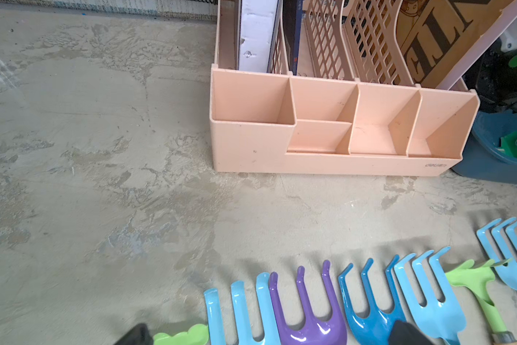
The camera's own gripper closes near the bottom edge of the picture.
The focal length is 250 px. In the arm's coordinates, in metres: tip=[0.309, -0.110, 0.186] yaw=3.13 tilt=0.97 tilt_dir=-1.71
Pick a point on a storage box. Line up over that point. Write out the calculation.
Storage box: pixel (314, 122)
Spot straight below the gripper: (245, 336)
Error right in the picture: about 0.061 m
Error up in the picture: about 0.201 m
Picture right, in the arm's axes = (cos(yaw), sin(yaw)) = (cos(3.13), sin(3.13)) = (-1.000, 0.012)
Picture up, in the arm's axes = (-sin(yaw), cos(yaw)) = (-0.012, -1.000)
Move = error right * picture right + error up * picture up = 0.061 * (-1.000, 0.012) + 0.201 * (-0.012, -1.000) = (-0.063, -0.200) m
Goal = tip + move = (0.309, -0.110) + (-0.063, -0.200) = (0.246, -0.310) m
Length of the move = sqrt((-0.063)^2 + (-0.200)^2) = 0.210 m
Lined up before the move (within 0.02 m)? 0.210 >= 0.02, so no
